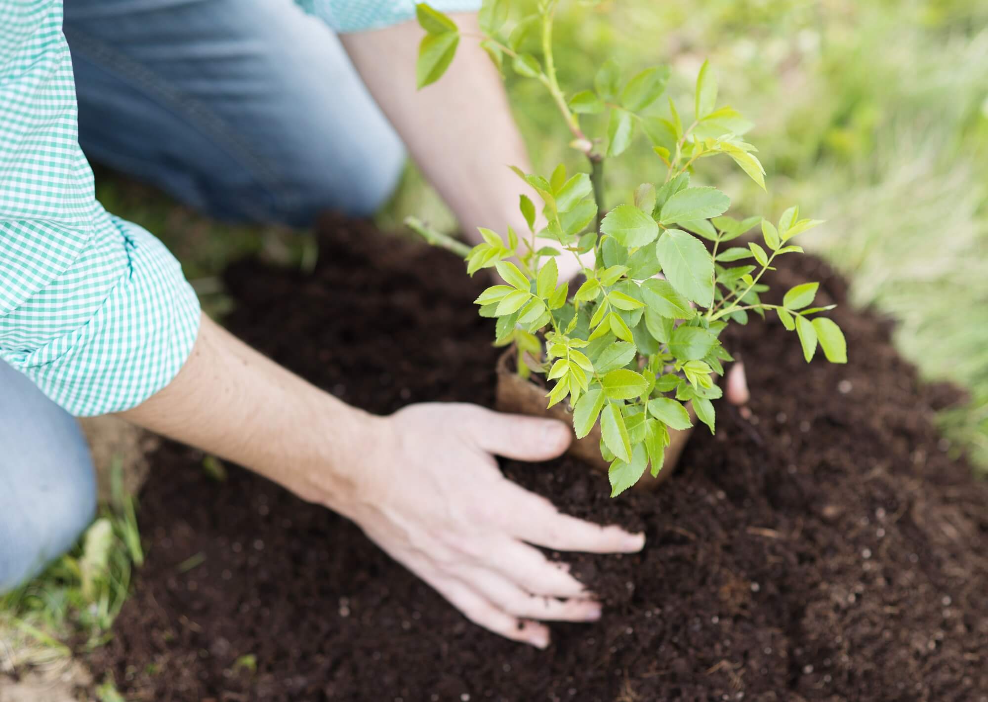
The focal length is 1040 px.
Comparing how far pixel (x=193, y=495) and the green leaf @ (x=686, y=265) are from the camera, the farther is pixel (x=193, y=495).
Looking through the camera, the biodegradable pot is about 0.596 meters away.
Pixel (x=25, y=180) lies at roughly 0.474 meters from the camera.
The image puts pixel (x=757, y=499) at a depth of 0.656 meters.
